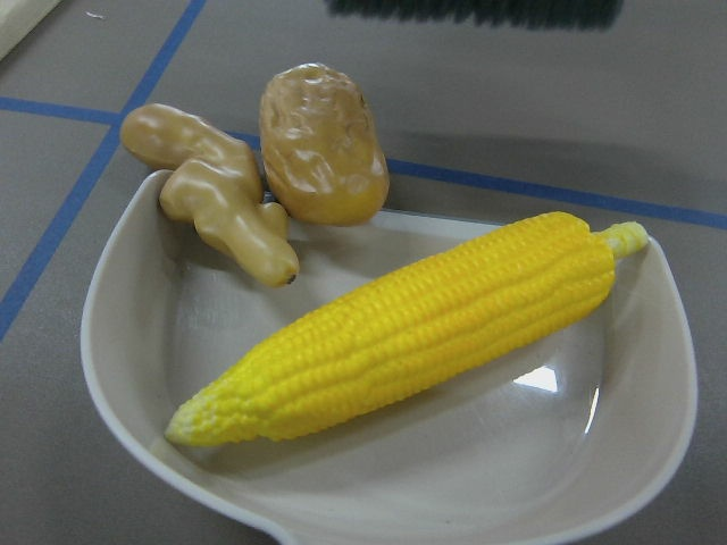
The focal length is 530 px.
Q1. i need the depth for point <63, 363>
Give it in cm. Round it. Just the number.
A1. 22

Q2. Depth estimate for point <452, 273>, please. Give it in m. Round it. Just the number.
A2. 0.20

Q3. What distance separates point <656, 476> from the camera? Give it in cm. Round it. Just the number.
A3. 17

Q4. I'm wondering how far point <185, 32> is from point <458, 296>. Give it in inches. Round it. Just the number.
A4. 11

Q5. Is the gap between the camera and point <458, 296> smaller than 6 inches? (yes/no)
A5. no

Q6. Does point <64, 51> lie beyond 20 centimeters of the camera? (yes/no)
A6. yes

